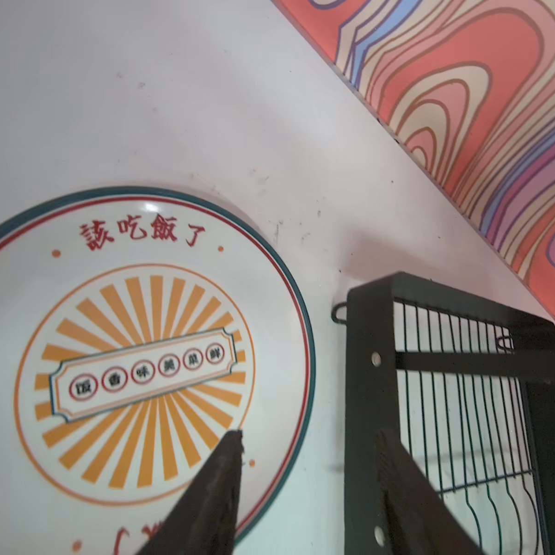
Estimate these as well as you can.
The gripper's remaining advance to be level with the orange-sunburst white plate seen at column 110, row 334 is 0.086 meters.
The lateral shift required before the jaws line up with the orange-sunburst white plate seen at column 110, row 334 is 0.114 meters to the left.
